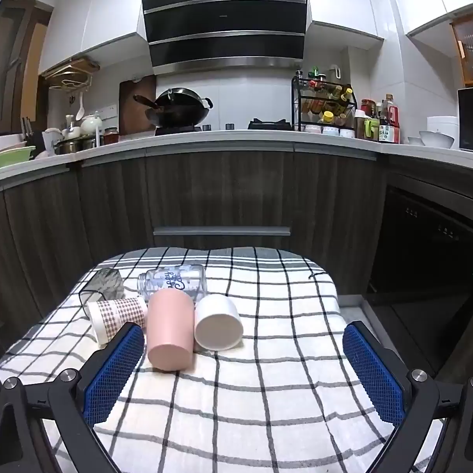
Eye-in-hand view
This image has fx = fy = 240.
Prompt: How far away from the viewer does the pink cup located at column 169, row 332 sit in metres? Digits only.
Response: 0.281

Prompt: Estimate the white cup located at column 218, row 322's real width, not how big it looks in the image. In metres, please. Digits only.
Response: 0.063

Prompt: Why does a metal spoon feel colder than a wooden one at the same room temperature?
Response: Metal conducts heat away from your hand faster than wood does.

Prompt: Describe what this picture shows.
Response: An open gripper with blue pads reaches toward several cups and a clear bottle-like container lying on a white checked cloth, with dark cabinets, a wok and bottles of condiments behind them.

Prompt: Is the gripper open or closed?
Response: Wide open

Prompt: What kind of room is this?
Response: A kitchen

